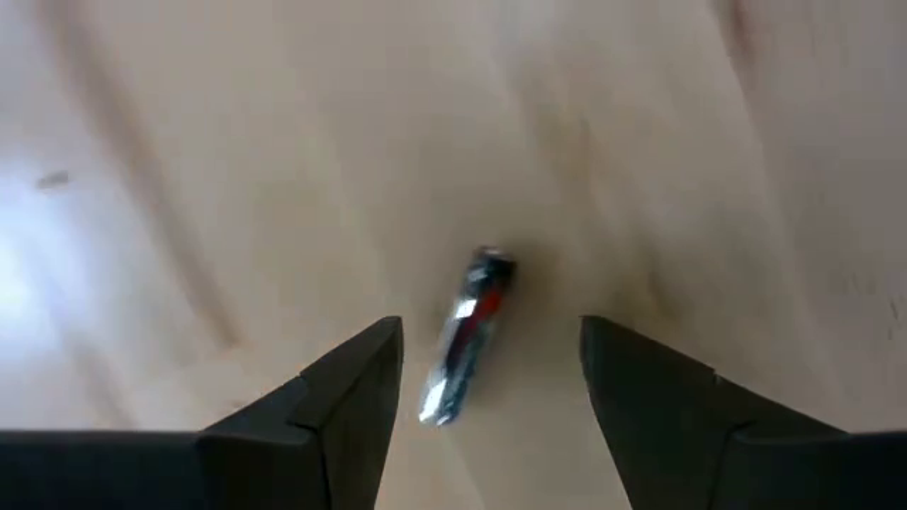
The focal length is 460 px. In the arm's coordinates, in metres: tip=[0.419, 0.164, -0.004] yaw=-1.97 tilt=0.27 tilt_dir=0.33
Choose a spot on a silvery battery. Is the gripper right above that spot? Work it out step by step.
Silvery battery: pixel (492, 267)
Going straight down, the gripper lands at: (500, 333)
Gap right in the picture: about -0.002 m
Gap up in the picture: about 0.017 m
Picture right, in the arm's axes = (cos(yaw), sin(yaw)) = (cos(-1.97), sin(-1.97)) = (-0.389, -0.921)
Picture up, in the arm's axes = (-sin(yaw), cos(yaw)) = (0.921, -0.389)
Move = gap right * picture right + gap up * picture up = -0.002 * (-0.389, -0.921) + 0.017 * (0.921, -0.389) = (0.016, -0.005) m
Goal = tip + move = (0.419, 0.164) + (0.016, -0.005) = (0.435, 0.159) m
Length of the move = sqrt(0.016^2 + (-0.005)^2) = 0.017 m
Lined up (within 0.02 m)? 0.017 < 0.02, so yes
